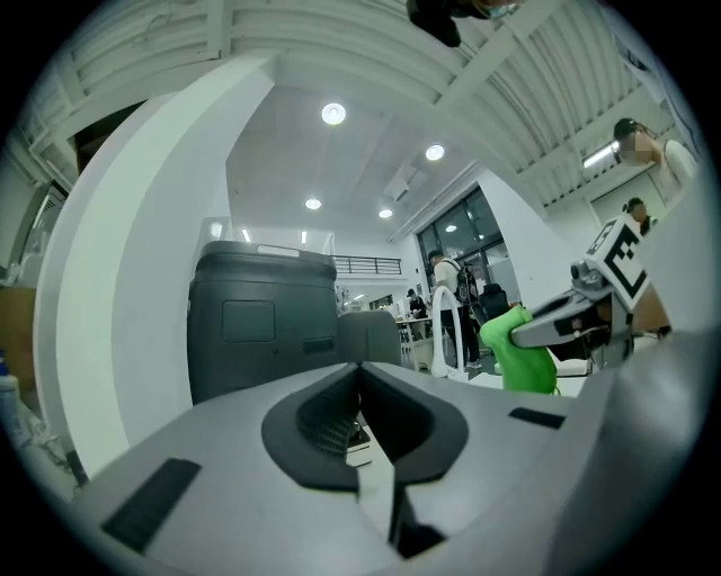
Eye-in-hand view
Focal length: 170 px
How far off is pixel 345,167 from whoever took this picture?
Approximately 4.304 meters.
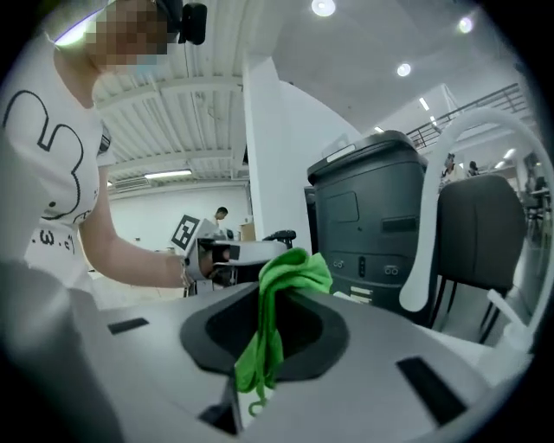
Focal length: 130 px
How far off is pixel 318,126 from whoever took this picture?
Approximately 1.867 meters.
